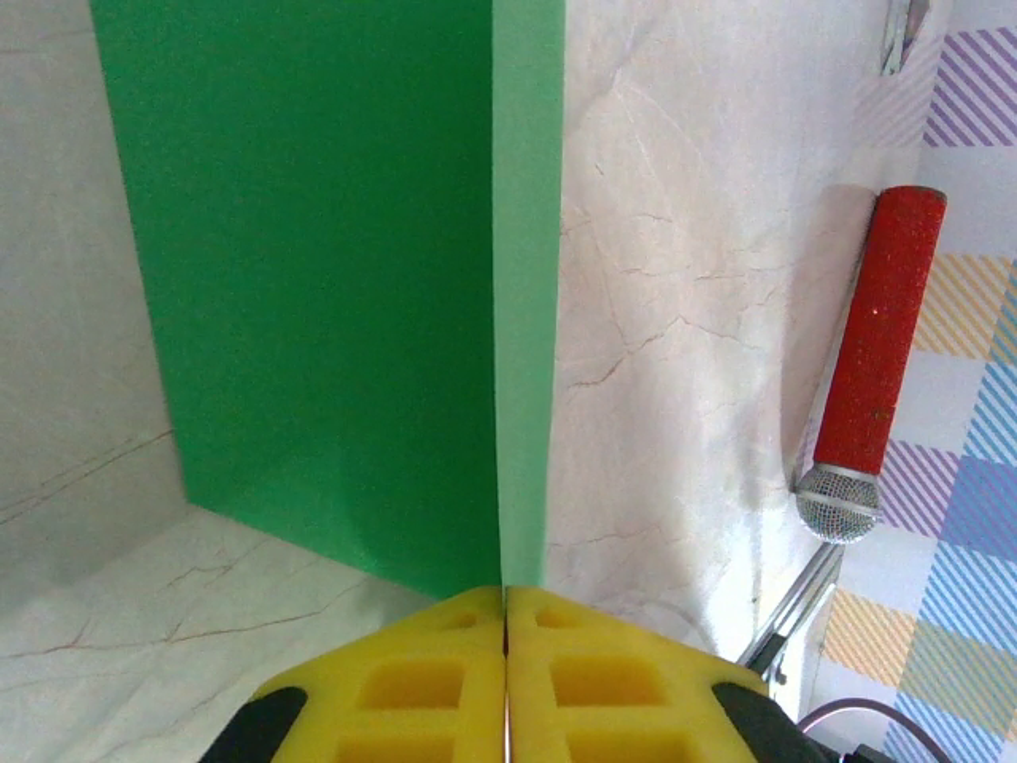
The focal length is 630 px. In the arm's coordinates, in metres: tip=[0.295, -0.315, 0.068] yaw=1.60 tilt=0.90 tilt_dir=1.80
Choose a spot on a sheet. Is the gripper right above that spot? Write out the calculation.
Sheet: at (334, 286)
Where the gripper would land: (311, 519)
Gap right in the picture: about -0.013 m (as if seen from straight overhead; perspective puts the point's pixel right of the landing spot)
Gap up in the picture: about 0.049 m
Picture right, in the arm's axes = (cos(yaw), sin(yaw)) = (cos(1.60), sin(1.60)) = (-0.029, 1.000)
Picture up, in the arm's axes = (-sin(yaw), cos(yaw)) = (-1.000, -0.029)
Move = gap right * picture right + gap up * picture up = -0.013 * (-0.029, 1.000) + 0.049 * (-1.000, -0.029) = (-0.049, -0.014) m
New position = tip + move = (0.295, -0.315) + (-0.049, -0.014) = (0.246, -0.329) m
Length of the move = sqrt((-0.049)^2 + (-0.014)^2) = 0.051 m
Lined up (within 0.02 m)? 0.051 >= 0.02, so no
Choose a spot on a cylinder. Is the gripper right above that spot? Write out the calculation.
Cylinder: at (882, 342)
Where the gripper would land: (311, 519)
Gap right in the picture: about 0.386 m
Gap up in the picture: about -0.030 m (as if seen from straight overhead; perspective puts the point's pixel above the landing spot)
Picture right, in the arm's axes = (cos(yaw), sin(yaw)) = (cos(1.60), sin(1.60)) = (-0.029, 1.000)
Picture up, in the arm's axes = (-sin(yaw), cos(yaw)) = (-1.000, -0.029)
Move = gap right * picture right + gap up * picture up = 0.386 * (-0.029, 1.000) + (-0.030) * (-1.000, -0.029) = (0.019, 0.387) m
New position = tip + move = (0.295, -0.315) + (0.019, 0.387) = (0.314, 0.072) m
Length of the move = sqrt(0.019^2 + 0.387^2) = 0.387 m
Lined up (within 0.02 m)? 0.387 >= 0.02, so no
